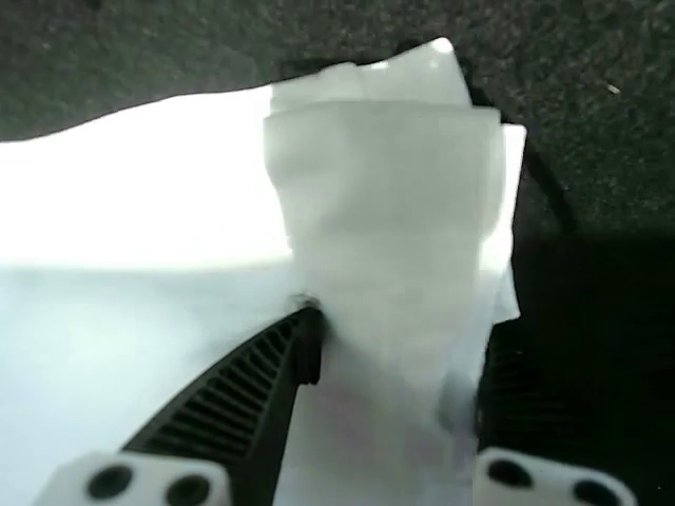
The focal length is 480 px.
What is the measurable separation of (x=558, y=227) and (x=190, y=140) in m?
0.09

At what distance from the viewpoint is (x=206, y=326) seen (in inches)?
5.47

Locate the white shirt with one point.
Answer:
(379, 199)

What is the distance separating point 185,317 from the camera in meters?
0.14

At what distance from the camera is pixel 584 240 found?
119 millimetres

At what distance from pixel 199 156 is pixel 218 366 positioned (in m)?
0.05

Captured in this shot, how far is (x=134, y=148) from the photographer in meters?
0.11

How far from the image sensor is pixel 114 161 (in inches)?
4.45

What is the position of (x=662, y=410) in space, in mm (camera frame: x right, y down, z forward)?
(102, 51, 148)

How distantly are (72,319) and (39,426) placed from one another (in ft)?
0.18

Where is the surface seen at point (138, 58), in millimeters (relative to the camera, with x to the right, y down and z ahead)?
(-41, -40, 102)

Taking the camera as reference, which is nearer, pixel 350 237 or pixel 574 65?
pixel 574 65

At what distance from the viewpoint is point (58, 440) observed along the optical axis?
0.17 metres

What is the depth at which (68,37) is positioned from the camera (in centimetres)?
10.1

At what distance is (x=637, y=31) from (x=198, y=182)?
0.321 feet

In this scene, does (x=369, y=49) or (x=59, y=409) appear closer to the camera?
(x=369, y=49)

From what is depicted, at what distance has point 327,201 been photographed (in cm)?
13.7
